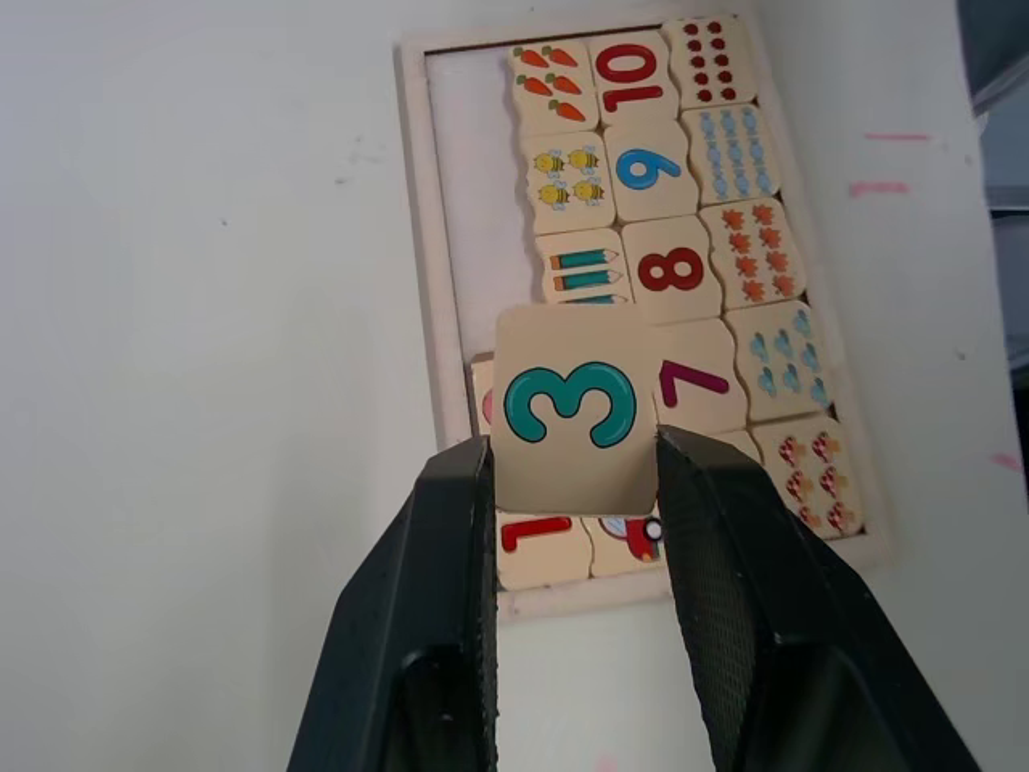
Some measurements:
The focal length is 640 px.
Where in 3D space is the tile, relative to the camera? Use the camera axes x right, y forward, z up and give the answer in inches. -> (3.3, 8.0, 0.3)
